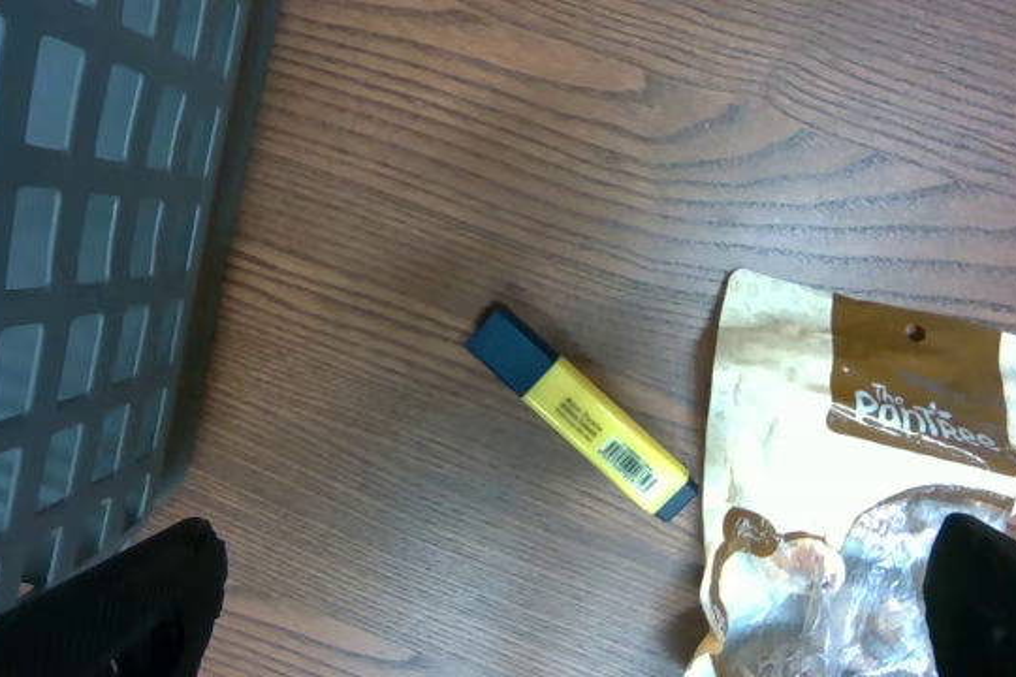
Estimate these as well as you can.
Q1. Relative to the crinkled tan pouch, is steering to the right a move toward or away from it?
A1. Toward.

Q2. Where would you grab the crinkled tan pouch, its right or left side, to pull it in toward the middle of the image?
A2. Left.

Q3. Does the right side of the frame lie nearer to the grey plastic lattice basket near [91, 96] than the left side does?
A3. No.

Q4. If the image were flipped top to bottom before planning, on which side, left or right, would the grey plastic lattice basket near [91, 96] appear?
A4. Left.

